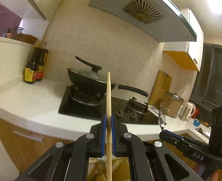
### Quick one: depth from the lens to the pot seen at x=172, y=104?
90.3 centimetres

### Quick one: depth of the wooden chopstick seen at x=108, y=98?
15.5 centimetres

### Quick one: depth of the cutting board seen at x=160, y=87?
114.8 centimetres

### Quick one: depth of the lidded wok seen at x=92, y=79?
46.1 centimetres

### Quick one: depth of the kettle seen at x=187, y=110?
89.1 centimetres

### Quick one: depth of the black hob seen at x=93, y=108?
52.5 centimetres

